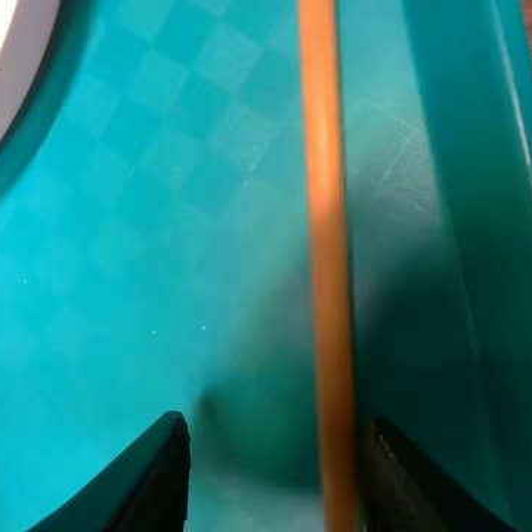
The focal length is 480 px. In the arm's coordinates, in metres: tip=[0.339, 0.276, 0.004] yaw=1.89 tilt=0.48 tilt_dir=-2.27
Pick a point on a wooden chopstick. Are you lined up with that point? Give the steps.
Wooden chopstick: at (318, 222)
Going straight down, the gripper lands at: (283, 423)
Error right in the image ~ 0.008 m
Error up in the image ~ 0.043 m
Image right, in the arm's axes = (cos(yaw), sin(yaw)) = (cos(1.89), sin(1.89)) = (-0.314, 0.949)
Image up, in the arm's axes = (-sin(yaw), cos(yaw)) = (-0.949, -0.314)
Move = error right * image right + error up * image up = 0.008 * (-0.314, 0.949) + 0.043 * (-0.949, -0.314) = (-0.043, -0.006) m
New position = tip + move = (0.339, 0.276) + (-0.043, -0.006) = (0.296, 0.270) m
Distance to move = sqrt((-0.043)**2 + (-0.006)**2) = 0.043 m
Lined up (within 0.02 m)? 0.043 >= 0.02, so no
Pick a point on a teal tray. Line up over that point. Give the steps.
Teal tray: at (454, 222)
Going straight down, the gripper lands at: (283, 423)
Error right in the image ~ 0.034 m
Error up in the image ~ 0.042 m
Image right, in the arm's axes = (cos(yaw), sin(yaw)) = (cos(1.89), sin(1.89)) = (-0.314, 0.949)
Image up, in the arm's axes = (-sin(yaw), cos(yaw)) = (-0.949, -0.314)
Move = error right * image right + error up * image up = 0.034 * (-0.314, 0.949) + 0.042 * (-0.949, -0.314) = (-0.051, 0.019) m
New position = tip + move = (0.339, 0.276) + (-0.051, 0.019) = (0.288, 0.295) m
Distance to move = sqrt((-0.051)**2 + 0.019**2) = 0.054 m
Lined up already (within 0.02 m)? 0.054 >= 0.02, so no
